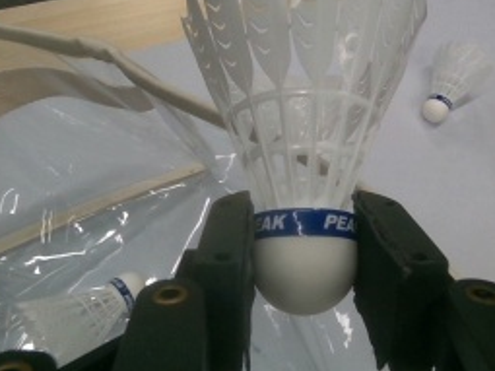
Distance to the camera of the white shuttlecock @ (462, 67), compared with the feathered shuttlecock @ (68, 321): farther.
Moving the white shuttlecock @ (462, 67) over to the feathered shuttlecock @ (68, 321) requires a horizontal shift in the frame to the left.
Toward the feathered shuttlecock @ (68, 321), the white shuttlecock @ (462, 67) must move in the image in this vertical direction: down.
